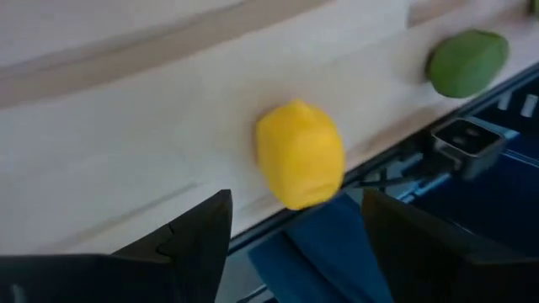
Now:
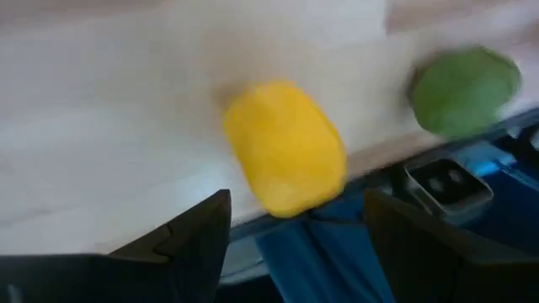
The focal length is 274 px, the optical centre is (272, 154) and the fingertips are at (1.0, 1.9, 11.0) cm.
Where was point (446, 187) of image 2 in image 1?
[467, 141]
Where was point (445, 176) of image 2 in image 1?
[463, 133]
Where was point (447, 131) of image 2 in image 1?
[461, 94]
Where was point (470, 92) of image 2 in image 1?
[473, 62]
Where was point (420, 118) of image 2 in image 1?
[437, 87]
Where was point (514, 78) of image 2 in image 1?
[503, 47]
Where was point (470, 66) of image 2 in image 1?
[469, 43]
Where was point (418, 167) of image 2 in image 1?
[441, 129]
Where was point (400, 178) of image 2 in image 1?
[428, 142]
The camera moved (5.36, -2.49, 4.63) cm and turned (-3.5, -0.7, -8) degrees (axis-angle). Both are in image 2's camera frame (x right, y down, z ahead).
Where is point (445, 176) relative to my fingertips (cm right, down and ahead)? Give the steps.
Same point in image 1: (463, 133)
Lens distortion: small
Corrected for the turn = (463, 133) rotated by (3.5, 0.7, 8) degrees = (471, 143)
Parallax in y = 143 - 176 = -33 px
Pixels from centre = 143 - 154 = -11 px
Depth = (focal length × move down - pixels from centre × move ahead) / parallax = (274 × (-2.49) - (-11) × 4.63) / (-33) = (-682.26 - (-50.93)) / (-33) = -631.33 / (-33) = 19.1 cm
Right of the camera ≈ 12.2 cm
Down from the camera ≈ 1.6 cm
From the fingertips = (right, down, depth) - fingertips = (12.2, 1.6, 19.1) - (1.0, 1.9, 11.0) = (11.2, -0.3, 8.1) cm
If I closed now, would that point be between the fingertips? no
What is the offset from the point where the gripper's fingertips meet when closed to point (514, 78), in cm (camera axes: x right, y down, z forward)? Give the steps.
Same point in image 1: (503, 47)
Lens distortion: small
Corrected for the turn = (503, 47) rotated by (3.5, 0.7, 8) degrees = (528, 61)
Parallax in y = 61 - 78 = -17 px
Pixels from centre = 61 - 154 = -93 px
Depth = (focal length × move down - pixels from centre × move ahead) / parallax = (274 × (-2.49) - (-93) × 4.63) / (-17) = (-682.26 - (-430.59)) / (-17) = -251.67 / (-17) = 14.8 cm
Right of the camera ≈ 13.3 cm
Down from the camera ≈ -4.2 cm
From the fingertips = (right, down, depth) - fingertips = (13.3, -4.2, 14.8) - (1.0, 1.9, 11.0) = (12.3, -6.1, 3.8) cm
If I closed now, would that point be between the fingertips? no
